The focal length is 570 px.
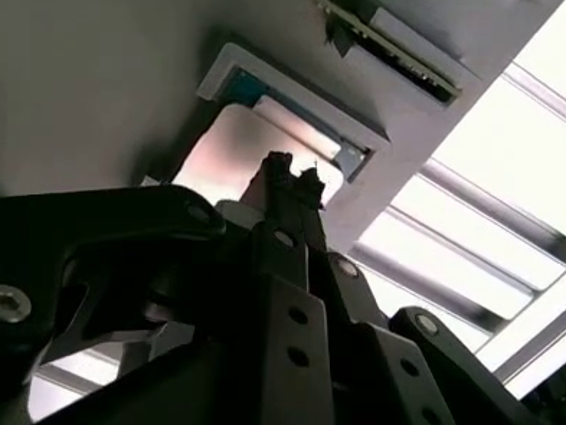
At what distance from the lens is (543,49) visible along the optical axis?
179mm

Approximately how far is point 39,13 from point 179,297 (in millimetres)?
101

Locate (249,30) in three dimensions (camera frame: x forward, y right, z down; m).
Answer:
(0.165, -0.010, -0.052)

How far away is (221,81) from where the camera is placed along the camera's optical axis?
0.522ft

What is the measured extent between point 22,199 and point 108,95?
88 mm

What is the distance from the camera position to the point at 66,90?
0.170 metres

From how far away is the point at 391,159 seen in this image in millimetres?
186

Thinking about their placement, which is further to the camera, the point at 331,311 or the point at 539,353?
the point at 539,353

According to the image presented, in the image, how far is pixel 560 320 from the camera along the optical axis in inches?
9.23

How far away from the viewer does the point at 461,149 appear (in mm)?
194

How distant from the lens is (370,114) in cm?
17.9

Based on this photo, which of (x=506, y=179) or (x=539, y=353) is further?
(x=539, y=353)

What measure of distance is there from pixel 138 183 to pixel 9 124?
44mm

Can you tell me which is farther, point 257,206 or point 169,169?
point 169,169

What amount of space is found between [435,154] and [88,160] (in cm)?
11.4

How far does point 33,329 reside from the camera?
0.229 feet

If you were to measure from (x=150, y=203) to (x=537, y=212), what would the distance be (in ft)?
0.502

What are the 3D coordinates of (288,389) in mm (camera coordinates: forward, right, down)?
(75, 1, 23)

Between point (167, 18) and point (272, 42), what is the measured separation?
3.1 cm

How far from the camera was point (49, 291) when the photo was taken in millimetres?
77

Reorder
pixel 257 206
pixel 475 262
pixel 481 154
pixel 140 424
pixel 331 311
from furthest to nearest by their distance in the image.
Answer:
1. pixel 475 262
2. pixel 481 154
3. pixel 257 206
4. pixel 331 311
5. pixel 140 424

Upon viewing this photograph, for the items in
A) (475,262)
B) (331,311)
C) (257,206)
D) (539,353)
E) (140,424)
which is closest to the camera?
(140,424)

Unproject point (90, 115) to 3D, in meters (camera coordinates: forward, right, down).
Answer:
(0.174, -0.060, -0.030)
